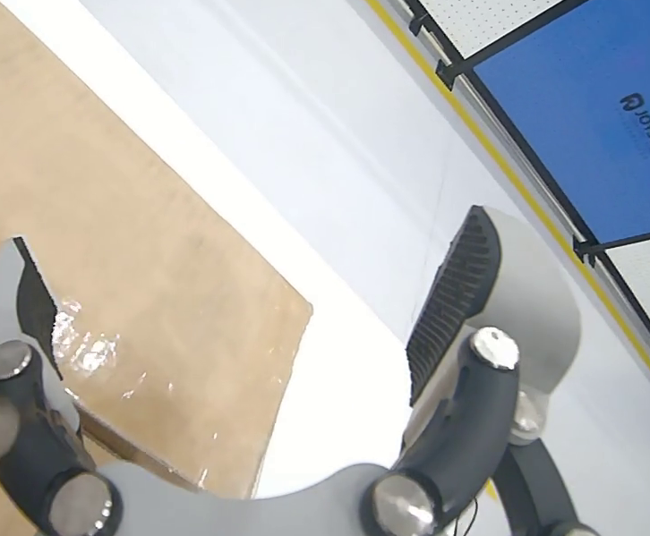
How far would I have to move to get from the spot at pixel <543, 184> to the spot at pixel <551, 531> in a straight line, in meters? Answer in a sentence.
The spot at pixel <543, 184> and the spot at pixel <551, 531> sit about 2.742 meters from each other.

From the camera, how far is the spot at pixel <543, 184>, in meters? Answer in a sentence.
The distance from the camera to the spot at pixel <543, 184> is 2.520 meters.

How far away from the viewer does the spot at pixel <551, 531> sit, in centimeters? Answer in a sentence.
The estimated depth of the spot at pixel <551, 531> from the camera is 7.6 centimeters.

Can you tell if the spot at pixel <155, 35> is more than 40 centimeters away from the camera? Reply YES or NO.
YES

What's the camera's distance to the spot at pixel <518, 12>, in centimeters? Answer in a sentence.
The range from the camera to the spot at pixel <518, 12> is 185.7 centimeters.

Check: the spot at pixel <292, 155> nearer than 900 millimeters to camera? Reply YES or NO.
NO

